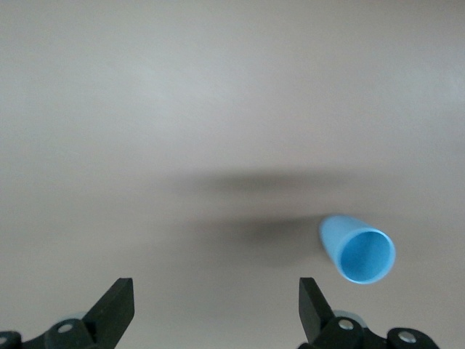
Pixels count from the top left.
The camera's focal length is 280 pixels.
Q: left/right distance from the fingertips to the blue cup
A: Right by 212 mm.
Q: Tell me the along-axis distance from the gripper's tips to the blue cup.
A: 263 mm.
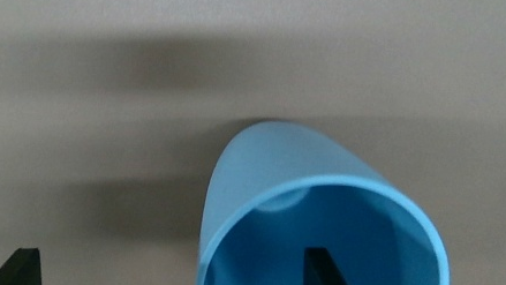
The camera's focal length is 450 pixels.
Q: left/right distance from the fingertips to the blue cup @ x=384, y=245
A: Right by 86 mm.
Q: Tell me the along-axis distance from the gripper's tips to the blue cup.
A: 20 mm.
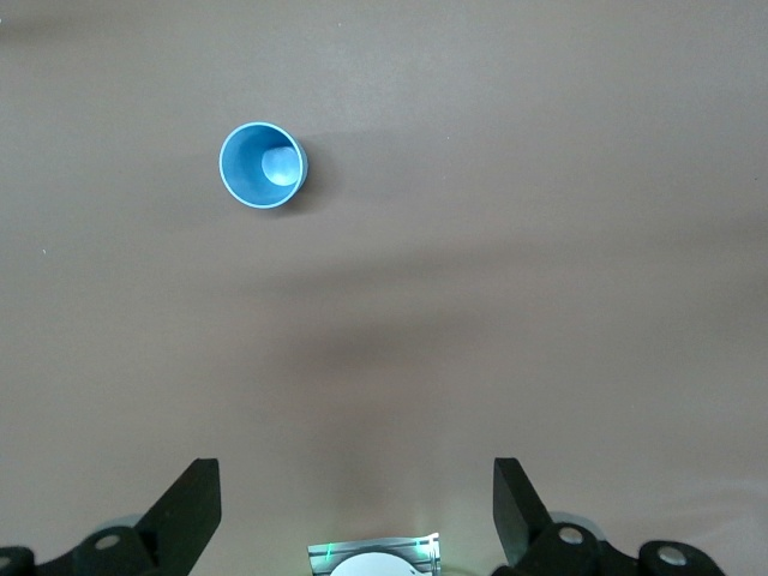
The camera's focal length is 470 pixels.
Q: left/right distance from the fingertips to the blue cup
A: Left by 135 mm.
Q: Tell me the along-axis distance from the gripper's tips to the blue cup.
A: 385 mm.
